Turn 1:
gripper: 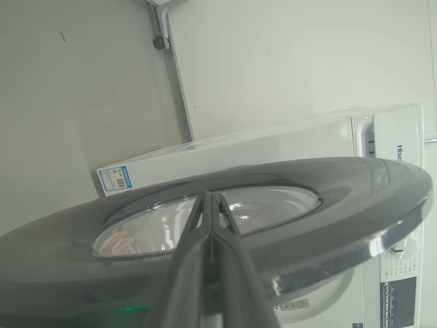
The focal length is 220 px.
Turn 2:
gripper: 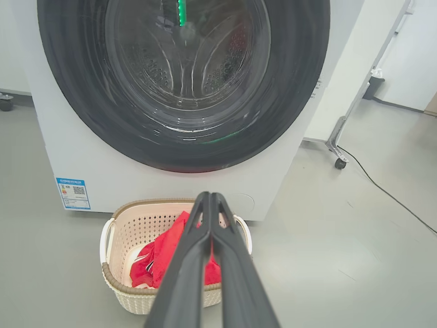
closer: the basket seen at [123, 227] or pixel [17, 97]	the basket seen at [123, 227]
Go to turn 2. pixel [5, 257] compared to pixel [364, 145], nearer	pixel [5, 257]
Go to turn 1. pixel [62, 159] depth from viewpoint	55 cm
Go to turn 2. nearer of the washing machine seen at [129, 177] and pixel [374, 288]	the washing machine seen at [129, 177]
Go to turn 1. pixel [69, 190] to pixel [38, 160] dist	11 cm
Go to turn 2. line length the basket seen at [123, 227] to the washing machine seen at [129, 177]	12 cm
